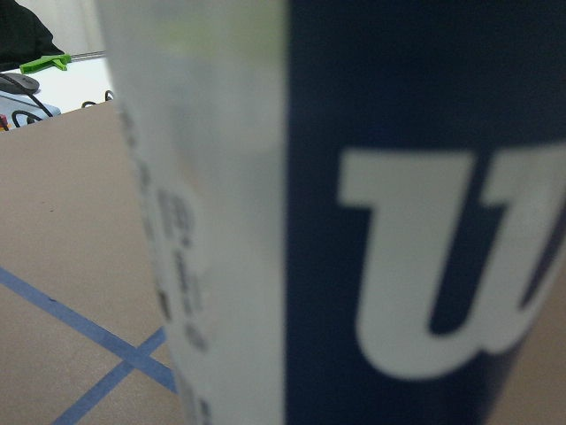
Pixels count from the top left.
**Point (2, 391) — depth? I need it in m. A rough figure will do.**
0.22 meters

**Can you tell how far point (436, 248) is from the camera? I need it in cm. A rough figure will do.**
11 centimeters

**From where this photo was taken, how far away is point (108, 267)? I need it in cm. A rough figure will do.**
31 centimeters

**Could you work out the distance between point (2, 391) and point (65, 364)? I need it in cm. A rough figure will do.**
3 centimeters

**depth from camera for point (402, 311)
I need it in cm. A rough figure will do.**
11 centimeters

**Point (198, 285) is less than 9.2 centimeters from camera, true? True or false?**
false

